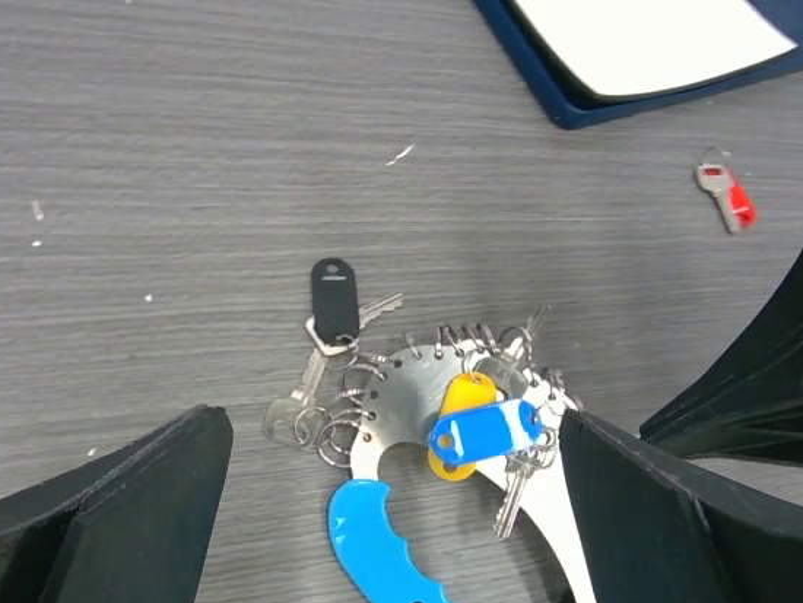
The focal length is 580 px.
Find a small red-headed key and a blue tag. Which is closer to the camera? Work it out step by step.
Small red-headed key: at (719, 181), depth ≈ 38.1 cm
Blue tag: at (479, 434), depth ≈ 23.9 cm
Compare the depths: 23.9 < 38.1
Closer: blue tag
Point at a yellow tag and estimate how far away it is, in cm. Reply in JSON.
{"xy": [472, 390], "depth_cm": 24.9}
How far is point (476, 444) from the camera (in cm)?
23.8
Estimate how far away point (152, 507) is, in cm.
10.4
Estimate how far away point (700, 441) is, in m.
0.218
